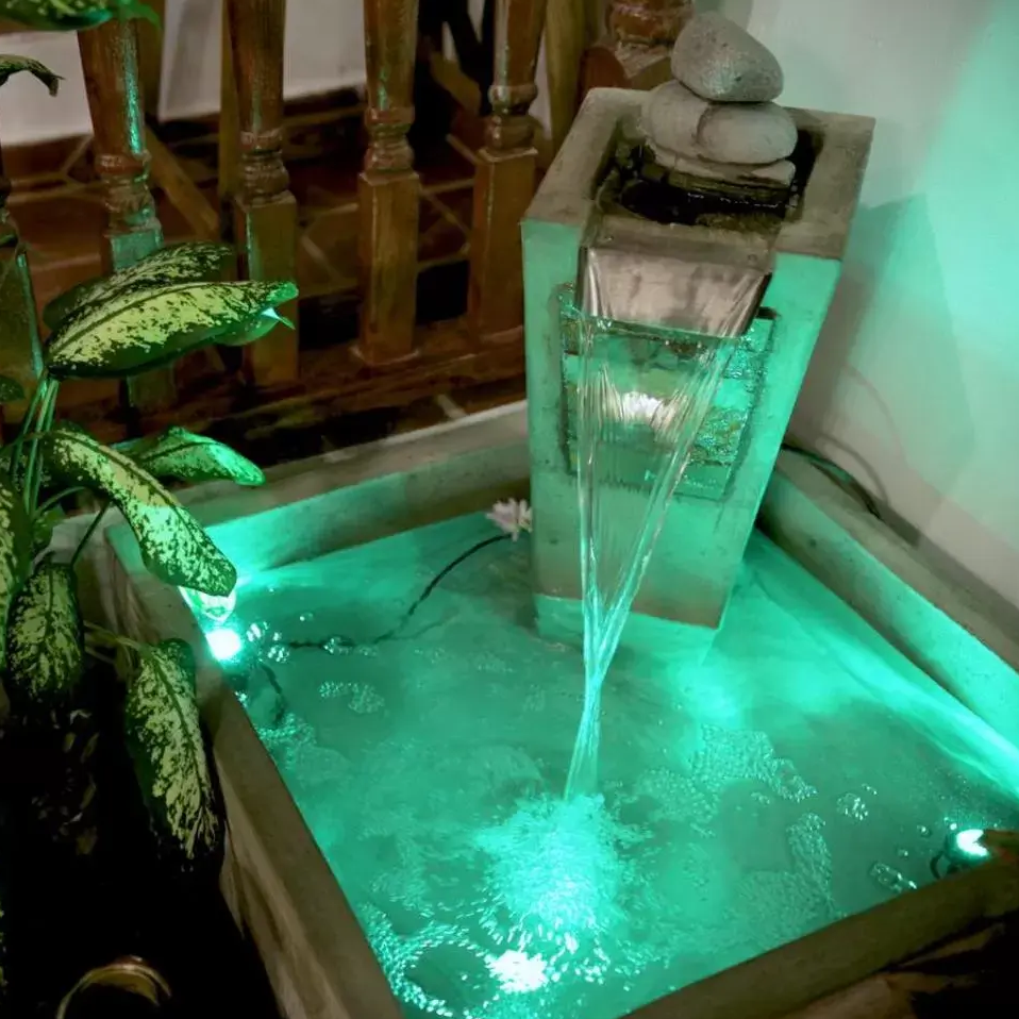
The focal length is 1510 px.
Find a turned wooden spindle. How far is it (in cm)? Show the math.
Pixel: (126, 172)
Edges: (104, 22), (152, 411)
Size in pixels = sqrt((152 - 104)^2 + (411 - 22)^2) = 392 px
Physical size ≈ 43.7 cm
Depth = focal length * physical size / size in pixels = 1510 * 43.7 / 392 = 168.3 cm
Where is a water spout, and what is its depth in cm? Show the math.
Pixel: (625, 477)
Edges: (574, 797), (649, 327)
Size in pixels = sqrt((649 - 574)^2 + (797 - 327)^2) = 476 px
Physical size ≈ 50.9 cm
Depth = focal length * physical size / size in pixels = 1510 * 50.9 / 476 = 161.5 cm
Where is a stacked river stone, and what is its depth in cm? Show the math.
Pixel: (721, 107)
Edges: (694, 17), (747, 182)
Size in pixels = sqrt((747 - 694)^2 + (182 - 17)^2) = 173 px
Physical size ≈ 16.9 cm
Depth = focal length * physical size / size in pixels = 1510 * 16.9 / 173 = 147.5 cm
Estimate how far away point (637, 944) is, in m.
1.534
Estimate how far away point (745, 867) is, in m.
1.593
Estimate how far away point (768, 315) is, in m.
1.478
